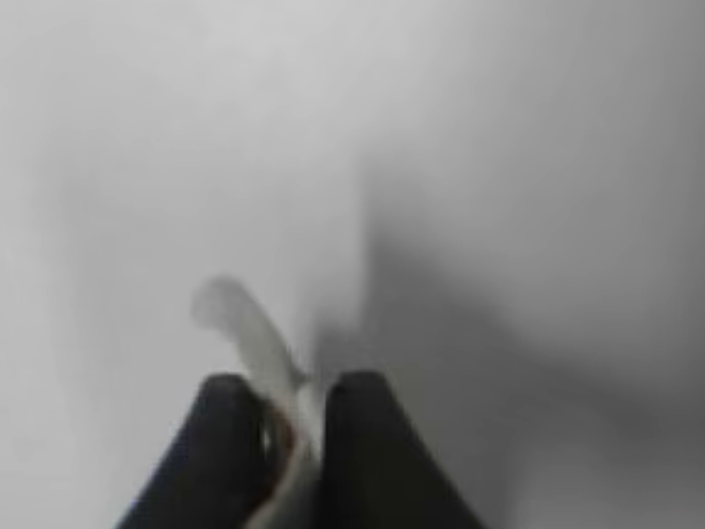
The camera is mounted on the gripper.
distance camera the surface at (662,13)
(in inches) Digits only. 4.7
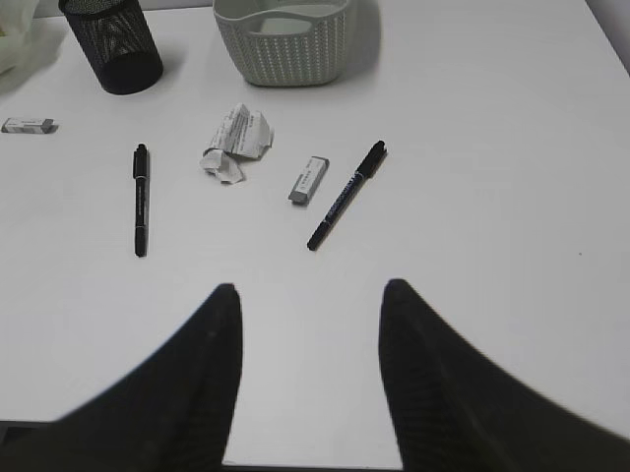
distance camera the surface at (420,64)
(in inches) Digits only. 21.6
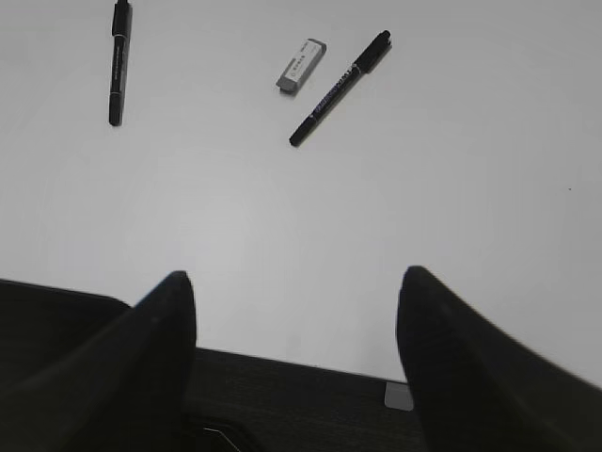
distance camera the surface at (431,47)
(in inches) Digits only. 16.1
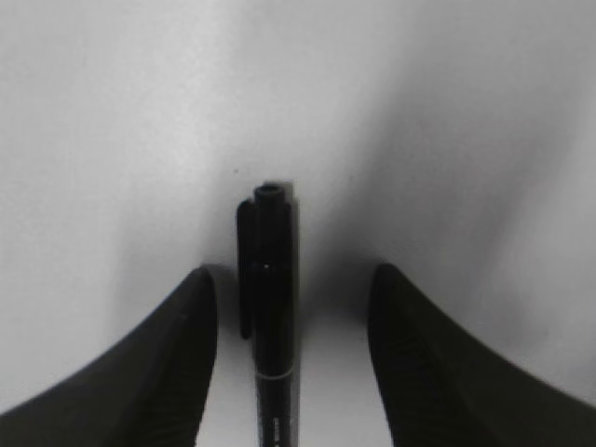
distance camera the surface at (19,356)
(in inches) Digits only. 4.9
